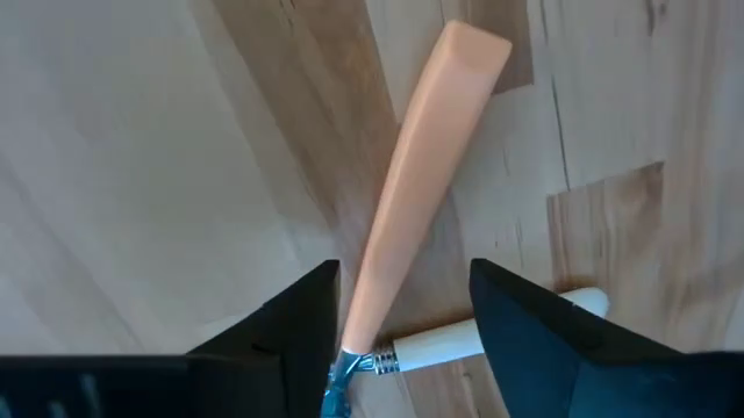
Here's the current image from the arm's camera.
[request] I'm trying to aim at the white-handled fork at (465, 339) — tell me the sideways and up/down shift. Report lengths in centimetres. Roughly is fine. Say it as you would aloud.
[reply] Three centimetres to the right, four centimetres down.
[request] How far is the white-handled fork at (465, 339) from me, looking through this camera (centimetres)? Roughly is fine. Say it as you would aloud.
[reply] Fifteen centimetres.
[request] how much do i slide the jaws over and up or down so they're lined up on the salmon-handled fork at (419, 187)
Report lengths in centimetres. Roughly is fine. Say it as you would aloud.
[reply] Zero centimetres to the right, two centimetres up.
